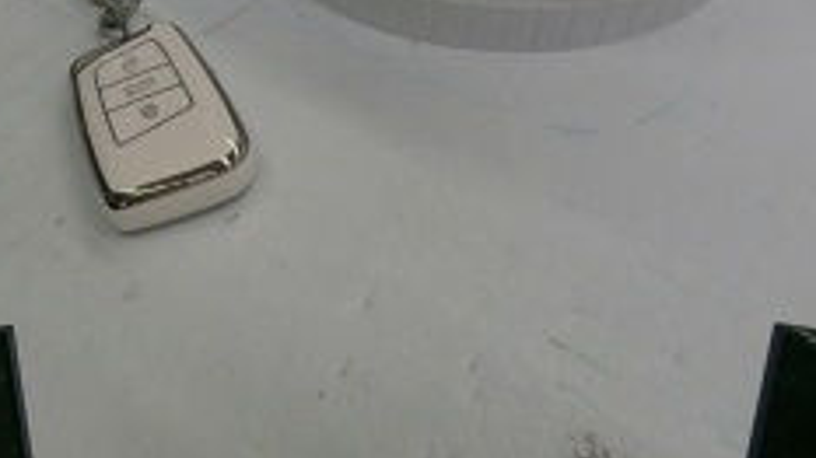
Planning a pinch grasp on the white car key fob: how wide is it? A rough figure will do. Tell me briefly.
The real-world width of the white car key fob is close to 0.04 metres.
